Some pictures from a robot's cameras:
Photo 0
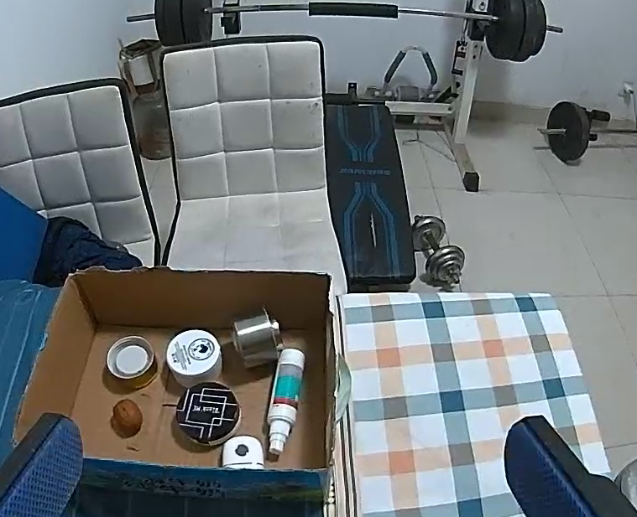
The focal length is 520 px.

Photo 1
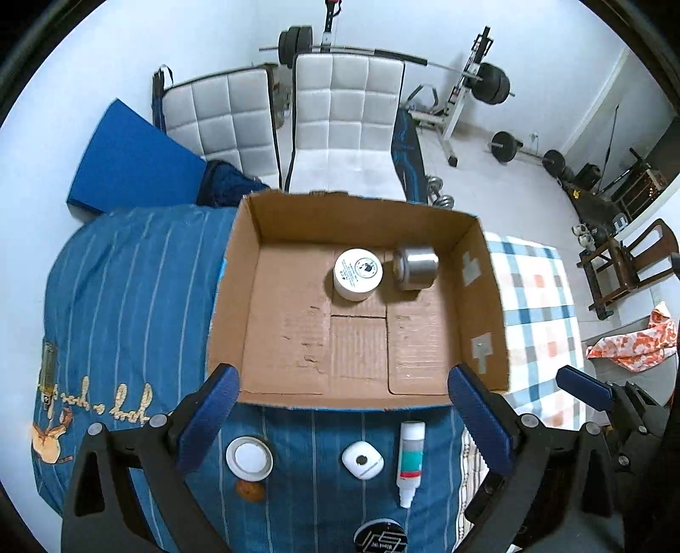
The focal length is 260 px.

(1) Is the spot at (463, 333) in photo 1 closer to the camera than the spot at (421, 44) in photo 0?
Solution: yes
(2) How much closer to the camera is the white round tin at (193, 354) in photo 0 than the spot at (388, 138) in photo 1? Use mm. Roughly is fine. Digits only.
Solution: 308
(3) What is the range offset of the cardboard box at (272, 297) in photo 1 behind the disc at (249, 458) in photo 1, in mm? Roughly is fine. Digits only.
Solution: 100
